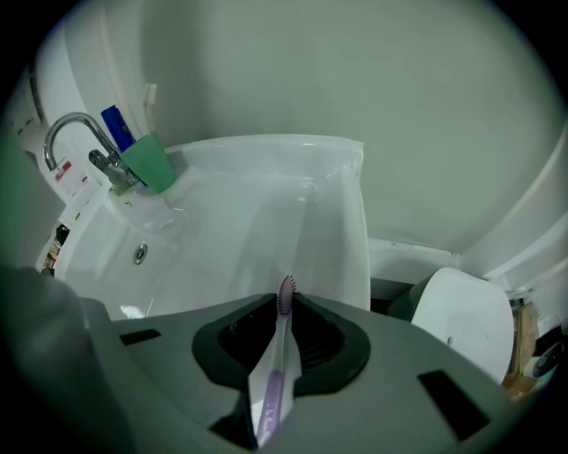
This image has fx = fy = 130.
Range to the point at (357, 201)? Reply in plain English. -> Close to 0.133 m.
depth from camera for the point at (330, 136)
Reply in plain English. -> Close to 0.155 m.
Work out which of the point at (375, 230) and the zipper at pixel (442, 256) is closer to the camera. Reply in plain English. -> No zipper in view, so I can't say.
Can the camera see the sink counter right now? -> yes
